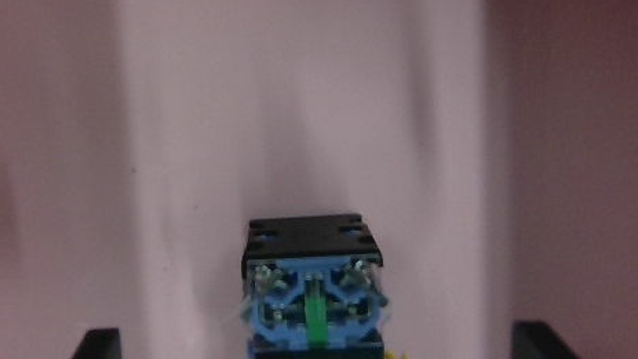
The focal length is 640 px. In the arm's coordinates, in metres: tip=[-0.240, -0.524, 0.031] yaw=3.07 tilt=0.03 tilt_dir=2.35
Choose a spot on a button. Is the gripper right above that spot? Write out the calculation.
Button: pixel (316, 305)
Spot straight below the gripper: (312, 339)
Offset right in the picture ≈ 0.001 m
Offset up in the picture ≈ 0.010 m
Picture right, in the arm's axes = (cos(yaw), sin(yaw)) = (cos(3.07), sin(3.07)) = (-0.997, 0.072)
Picture up, in the arm's axes = (-sin(yaw), cos(yaw)) = (-0.072, -0.997)
Move = offset right · picture right + offset up · picture up = 0.001 · (-0.997, 0.072) + 0.010 · (-0.072, -0.997) = (-0.002, -0.010) m
Goal = tip + move = (-0.240, -0.524) + (-0.002, -0.010) = (-0.242, -0.534) m
Length of the move = √((-0.002)² + (-0.010)²) = 0.010 m
Lined up (within 0.02 m)? 0.010 < 0.02, so yes
